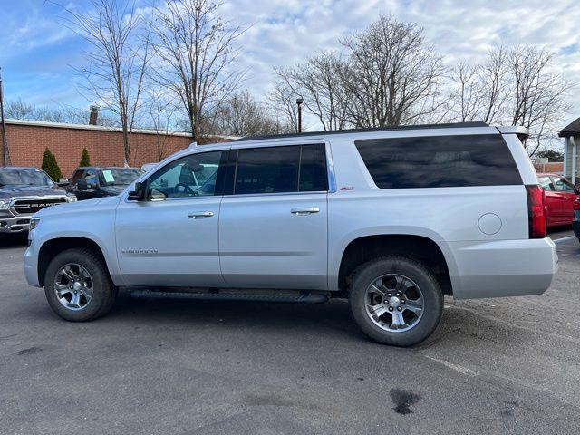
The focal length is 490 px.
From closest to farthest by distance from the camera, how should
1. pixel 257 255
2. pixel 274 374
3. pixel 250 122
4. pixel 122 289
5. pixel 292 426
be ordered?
pixel 292 426 → pixel 274 374 → pixel 257 255 → pixel 122 289 → pixel 250 122

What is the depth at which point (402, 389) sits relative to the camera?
143 inches

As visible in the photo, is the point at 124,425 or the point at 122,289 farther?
the point at 122,289

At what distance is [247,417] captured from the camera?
325cm

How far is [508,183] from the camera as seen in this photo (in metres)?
4.15

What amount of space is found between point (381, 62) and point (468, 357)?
2866 cm

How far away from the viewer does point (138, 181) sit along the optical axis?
16.8 feet

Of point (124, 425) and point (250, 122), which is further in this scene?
point (250, 122)

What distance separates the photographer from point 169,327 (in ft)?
16.9

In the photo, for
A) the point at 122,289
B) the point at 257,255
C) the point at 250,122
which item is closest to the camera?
the point at 257,255

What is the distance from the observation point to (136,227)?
197 inches

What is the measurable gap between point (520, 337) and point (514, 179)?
1.63 metres

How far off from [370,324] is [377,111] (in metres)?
27.8

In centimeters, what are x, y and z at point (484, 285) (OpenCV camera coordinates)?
(169, 59, 424)

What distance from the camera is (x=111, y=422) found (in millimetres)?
3201

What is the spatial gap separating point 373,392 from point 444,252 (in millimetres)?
1386

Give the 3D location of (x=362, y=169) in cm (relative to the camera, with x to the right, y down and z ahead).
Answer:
(67, -45, 451)

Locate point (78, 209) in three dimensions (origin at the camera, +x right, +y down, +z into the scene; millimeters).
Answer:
(-2299, -84, 5305)

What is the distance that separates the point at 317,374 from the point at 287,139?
224cm

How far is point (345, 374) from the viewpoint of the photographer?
12.8 feet

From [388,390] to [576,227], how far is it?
7.39m

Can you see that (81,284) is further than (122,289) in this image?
No

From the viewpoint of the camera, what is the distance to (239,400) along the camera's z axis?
349cm
